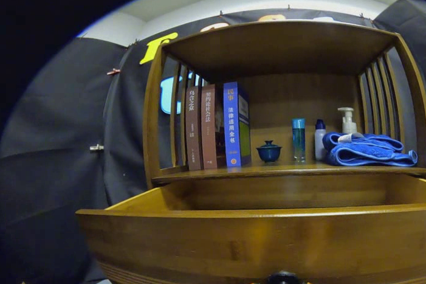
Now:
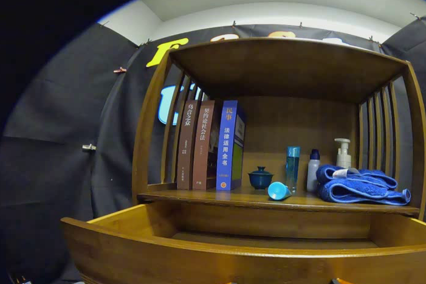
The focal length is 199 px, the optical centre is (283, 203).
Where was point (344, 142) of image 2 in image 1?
[347, 110]
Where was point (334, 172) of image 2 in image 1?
[339, 137]
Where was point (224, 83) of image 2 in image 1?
[221, 68]
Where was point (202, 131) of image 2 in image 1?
[207, 113]
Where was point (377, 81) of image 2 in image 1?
[372, 52]
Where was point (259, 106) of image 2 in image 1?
[259, 85]
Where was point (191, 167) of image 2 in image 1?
[200, 148]
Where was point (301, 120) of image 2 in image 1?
[302, 94]
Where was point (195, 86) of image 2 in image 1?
[193, 74]
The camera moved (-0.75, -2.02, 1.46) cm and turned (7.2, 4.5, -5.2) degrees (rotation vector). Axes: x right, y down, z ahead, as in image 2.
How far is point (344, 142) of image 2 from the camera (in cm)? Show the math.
Same point in image 1: (347, 110)
Lens distortion: too large to triangulate
Depth: about 52.6 cm
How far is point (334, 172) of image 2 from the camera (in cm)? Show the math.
Same point in image 1: (339, 137)
Lens distortion: too large to triangulate
Depth: about 36.8 cm
